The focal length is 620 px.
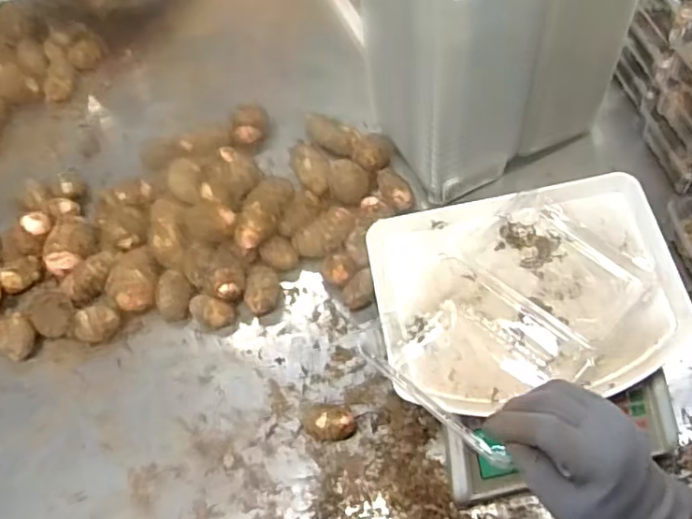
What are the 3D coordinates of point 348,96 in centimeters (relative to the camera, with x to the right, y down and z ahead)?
(1.0, -24.8, 96.7)

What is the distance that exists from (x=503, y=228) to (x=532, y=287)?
0.246ft

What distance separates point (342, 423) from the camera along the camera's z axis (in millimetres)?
677

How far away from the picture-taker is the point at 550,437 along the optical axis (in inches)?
15.21

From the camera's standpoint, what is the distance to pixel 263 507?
0.679 m

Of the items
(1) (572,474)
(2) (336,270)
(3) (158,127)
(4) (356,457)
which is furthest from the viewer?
(3) (158,127)

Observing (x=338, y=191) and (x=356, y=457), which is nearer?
(x=356, y=457)

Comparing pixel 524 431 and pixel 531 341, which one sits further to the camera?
pixel 531 341

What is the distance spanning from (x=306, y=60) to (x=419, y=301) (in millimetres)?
568

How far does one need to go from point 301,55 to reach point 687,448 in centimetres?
81.1

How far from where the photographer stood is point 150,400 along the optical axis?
2.515 feet

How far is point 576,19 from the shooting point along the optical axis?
65.9cm

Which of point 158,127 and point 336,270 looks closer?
point 336,270

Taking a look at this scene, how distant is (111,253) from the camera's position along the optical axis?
0.823 metres

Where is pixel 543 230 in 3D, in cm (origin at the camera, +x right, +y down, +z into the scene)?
(21.7, -3.1, 65.1)

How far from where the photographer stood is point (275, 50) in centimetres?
106.2

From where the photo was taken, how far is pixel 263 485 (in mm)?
690

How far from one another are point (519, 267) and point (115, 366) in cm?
49.2

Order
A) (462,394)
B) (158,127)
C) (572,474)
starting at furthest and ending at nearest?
(158,127) > (462,394) > (572,474)

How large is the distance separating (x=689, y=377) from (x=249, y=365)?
1.692 feet

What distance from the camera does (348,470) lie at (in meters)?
0.681

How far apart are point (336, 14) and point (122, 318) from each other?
600mm

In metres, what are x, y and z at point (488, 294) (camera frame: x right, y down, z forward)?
(0.147, 0.035, 0.617)
